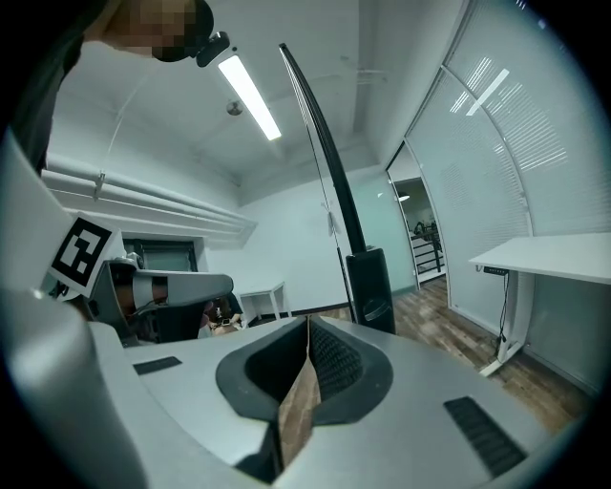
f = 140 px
[request] Find the depth of the spot at pixel (269, 284).
[A] 6.1 feet
[B] 9.0 feet
[reply] [B] 9.0 feet
[request] What's the as-the-crow-flies distance from the spot at pixel (364, 127) to the spot at pixel (220, 188)?
[A] 5.6 feet
[B] 10.9 feet
[C] 2.9 feet
[reply] [B] 10.9 feet
[request] Please report the distance between the lens and the spot at pixel (180, 181).
[A] 3.3 feet
[B] 5.5 feet
[reply] [B] 5.5 feet
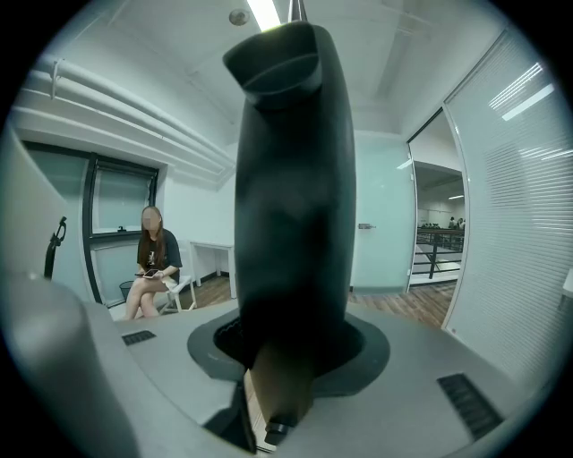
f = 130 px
[request] Find the depth of the spot at pixel (387, 212).
[A] 5.5 feet
[B] 11.2 feet
[C] 23.0 feet
[D] 47.0 feet
[reply] [A] 5.5 feet
[request] What's the as-the-crow-flies distance from the spot at pixel (404, 287) to the spot at pixel (401, 168)?
[A] 6.0 feet
[B] 3.4 feet
[reply] [A] 6.0 feet
[request] Please report the distance between the lens and the spot at pixel (175, 245).
[A] 1.6 feet
[B] 3.5 feet
[reply] [B] 3.5 feet
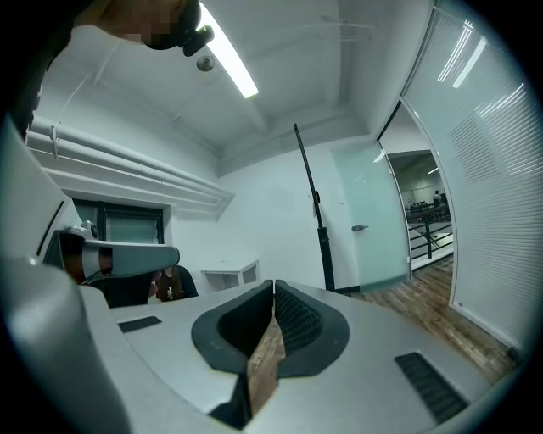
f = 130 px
[request] Find the depth of the spot at pixel (309, 283).
[A] 3.0 feet
[B] 6.3 feet
[reply] [B] 6.3 feet
[request] What's the as-the-crow-flies distance from the spot at pixel (281, 202) to the spot at pixel (294, 199)?
[A] 0.8 feet
[B] 1.4 feet
[C] 2.5 feet
[reply] [A] 0.8 feet
[request] Please report the distance between the lens and the spot at pixel (294, 199).
[A] 11.8 feet
[B] 6.8 feet
[reply] [B] 6.8 feet
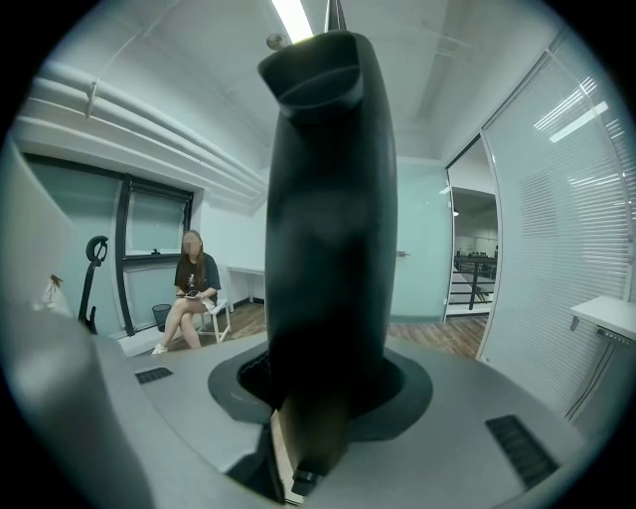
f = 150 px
[request] Find the depth of the spot at pixel (241, 140).
[A] 14.3 feet
[B] 6.6 feet
[C] 31.1 feet
[D] 3.0 feet
[reply] [B] 6.6 feet
[request] What's the as-the-crow-flies distance from the spot at pixel (241, 140) to the spot at pixel (444, 152)?
[A] 10.7 feet
[B] 18.7 feet
[C] 32.5 feet
[reply] [A] 10.7 feet
[request] Please report the distance between the lens and the spot at pixel (424, 198).
[A] 6.1 feet
[B] 3.4 feet
[C] 10.8 feet
[reply] [A] 6.1 feet
